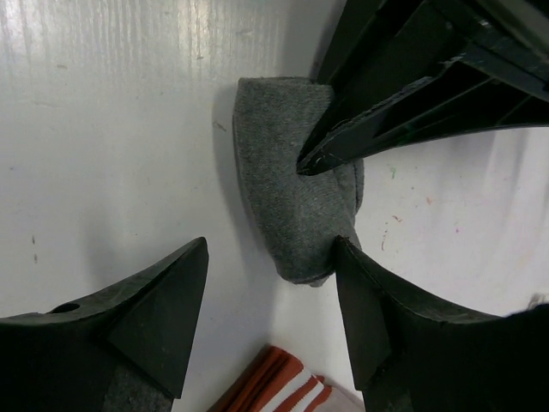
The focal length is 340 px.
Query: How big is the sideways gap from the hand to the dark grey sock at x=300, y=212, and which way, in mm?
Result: 14 mm right
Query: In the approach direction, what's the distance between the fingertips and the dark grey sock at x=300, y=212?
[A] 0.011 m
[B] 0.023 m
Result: A
